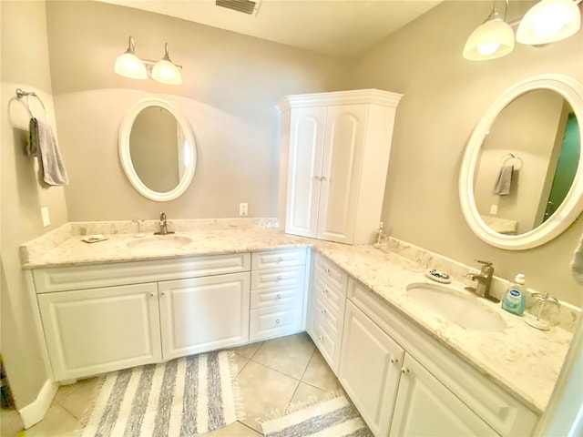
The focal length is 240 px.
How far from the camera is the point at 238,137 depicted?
2086 mm

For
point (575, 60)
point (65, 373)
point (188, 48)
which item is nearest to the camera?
point (575, 60)

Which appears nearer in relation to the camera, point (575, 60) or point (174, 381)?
point (575, 60)

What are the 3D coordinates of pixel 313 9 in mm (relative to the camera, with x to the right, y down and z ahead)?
(154, -1442, 1630)

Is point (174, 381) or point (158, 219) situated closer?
point (174, 381)

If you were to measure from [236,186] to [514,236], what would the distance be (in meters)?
1.93

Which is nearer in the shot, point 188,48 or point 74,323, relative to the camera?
point 74,323

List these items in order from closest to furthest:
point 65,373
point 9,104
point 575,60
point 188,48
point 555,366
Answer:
point 555,366, point 575,60, point 9,104, point 65,373, point 188,48

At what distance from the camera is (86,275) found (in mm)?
1399

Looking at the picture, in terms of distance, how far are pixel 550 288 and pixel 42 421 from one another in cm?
269

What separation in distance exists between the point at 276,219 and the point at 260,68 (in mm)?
1354

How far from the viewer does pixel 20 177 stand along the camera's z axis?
1276 mm

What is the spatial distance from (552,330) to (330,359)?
1.19 metres

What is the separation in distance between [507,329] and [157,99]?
2.53m

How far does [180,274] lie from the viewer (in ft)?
5.23

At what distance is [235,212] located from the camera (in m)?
2.21

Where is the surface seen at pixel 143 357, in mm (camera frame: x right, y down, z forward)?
(-1008, 946, 1608)

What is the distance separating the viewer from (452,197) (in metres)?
1.45

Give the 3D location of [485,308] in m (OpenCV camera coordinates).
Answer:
(0.95, 0.44, 1.16)

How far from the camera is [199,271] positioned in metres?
1.64

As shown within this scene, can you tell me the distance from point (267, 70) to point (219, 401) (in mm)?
2537

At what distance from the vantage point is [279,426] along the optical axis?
1359 mm

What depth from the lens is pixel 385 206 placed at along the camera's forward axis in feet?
6.33
